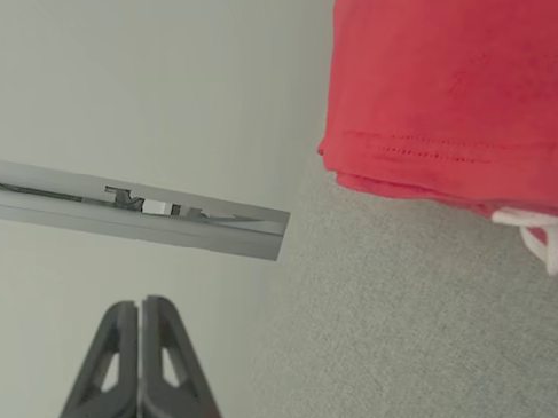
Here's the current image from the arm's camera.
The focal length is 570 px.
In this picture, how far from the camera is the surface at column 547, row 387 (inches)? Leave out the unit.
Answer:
9.2
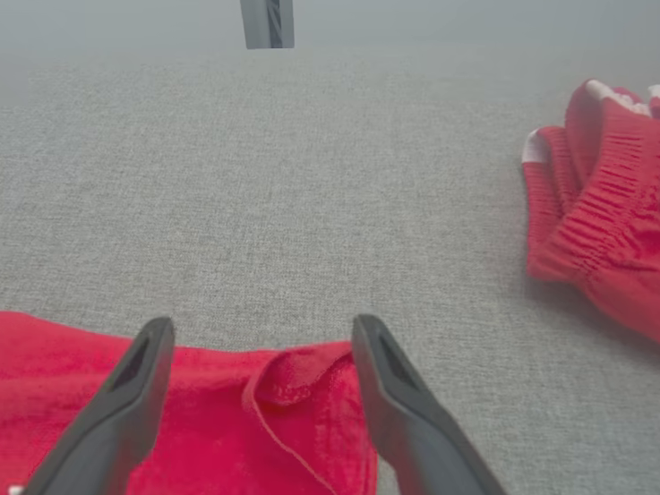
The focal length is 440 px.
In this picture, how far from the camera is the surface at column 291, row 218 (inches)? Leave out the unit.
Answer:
8.5
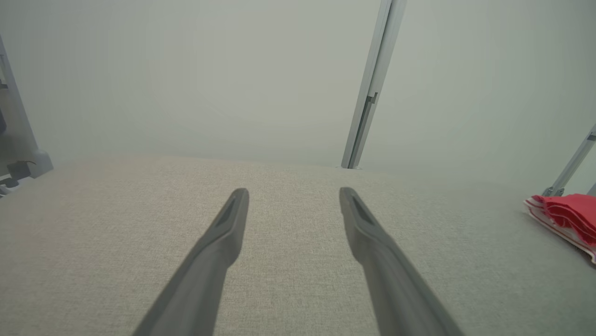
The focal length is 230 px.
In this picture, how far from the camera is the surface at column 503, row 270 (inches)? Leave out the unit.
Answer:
11.1
